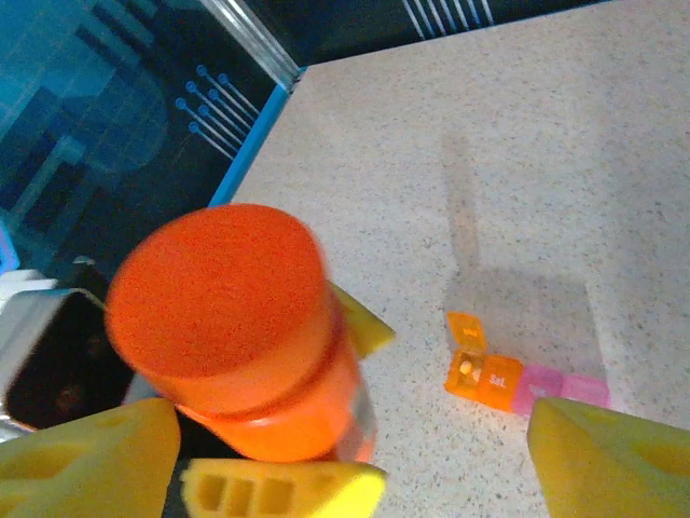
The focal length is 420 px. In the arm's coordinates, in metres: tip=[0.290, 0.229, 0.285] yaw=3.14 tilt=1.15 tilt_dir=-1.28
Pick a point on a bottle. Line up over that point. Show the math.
Bottle: pixel (232, 325)
Where the gripper would land: (573, 507)
Offset right in the picture ≈ -0.011 m
Offset up in the picture ≈ 0.015 m
Picture right, in the arm's axes = (cos(yaw), sin(yaw)) = (cos(3.14), sin(3.14)) = (-1.000, 0.002)
Picture up, in the arm's axes = (-sin(yaw), cos(yaw)) = (-0.002, -1.000)
Move = offset right × picture right + offset up × picture up = -0.011 × (-1.000, 0.002) + 0.015 × (-0.002, -1.000) = (0.011, -0.015) m
Target = tip + move = (0.290, 0.229) + (0.011, -0.015) = (0.301, 0.214) m
Distance to move = √(0.011² + (-0.015)²) = 0.019 m
Lined up to begin with (within 0.02 m)? 0.019 < 0.02, so yes
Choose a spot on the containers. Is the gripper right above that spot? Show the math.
Containers: pixel (501, 379)
Where the gripper would land: (573, 507)
Offset right in the picture ≈ -0.022 m
Offset up in the picture ≈ 0.086 m
Picture right, in the arm's axes = (cos(yaw), sin(yaw)) = (cos(3.14), sin(3.14)) = (-1.000, 0.002)
Picture up, in the arm's axes = (-sin(yaw), cos(yaw)) = (-0.002, -1.000)
Move = offset right × picture right + offset up × picture up = -0.022 × (-1.000, 0.002) + 0.086 × (-0.002, -1.000) = (0.022, -0.086) m
Target = tip + move = (0.290, 0.229) + (0.022, -0.086) = (0.312, 0.143) m
Distance to move = √(0.022² + (-0.086)²) = 0.089 m
Lined up (within 0.02 m)? 0.089 ≥ 0.02, so no
